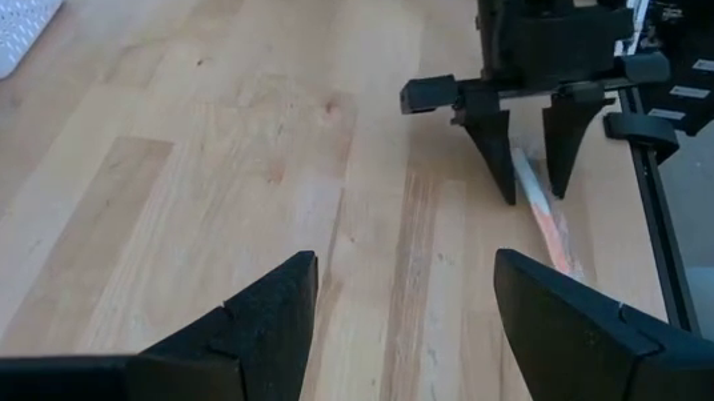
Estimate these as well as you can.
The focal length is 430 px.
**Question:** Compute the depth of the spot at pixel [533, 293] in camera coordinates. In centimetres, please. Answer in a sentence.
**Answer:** Looking through the camera, the spot at pixel [533, 293] is about 8.6 centimetres away.

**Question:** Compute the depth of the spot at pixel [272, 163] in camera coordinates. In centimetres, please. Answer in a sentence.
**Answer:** Looking through the camera, the spot at pixel [272, 163] is about 34.0 centimetres away.

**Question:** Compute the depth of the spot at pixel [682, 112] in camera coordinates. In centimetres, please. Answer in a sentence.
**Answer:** Looking through the camera, the spot at pixel [682, 112] is about 56.8 centimetres away.

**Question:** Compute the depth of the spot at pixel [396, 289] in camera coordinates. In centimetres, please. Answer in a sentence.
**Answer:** Looking through the camera, the spot at pixel [396, 289] is about 29.1 centimetres away.

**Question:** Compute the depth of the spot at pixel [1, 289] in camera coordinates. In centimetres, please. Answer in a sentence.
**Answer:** Looking through the camera, the spot at pixel [1, 289] is about 28.3 centimetres away.

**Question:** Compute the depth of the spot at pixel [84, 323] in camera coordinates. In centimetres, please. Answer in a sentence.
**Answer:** Looking through the camera, the spot at pixel [84, 323] is about 27.4 centimetres away.

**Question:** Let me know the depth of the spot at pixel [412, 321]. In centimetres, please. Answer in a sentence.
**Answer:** In camera coordinates, the spot at pixel [412, 321] has a depth of 28.0 centimetres.

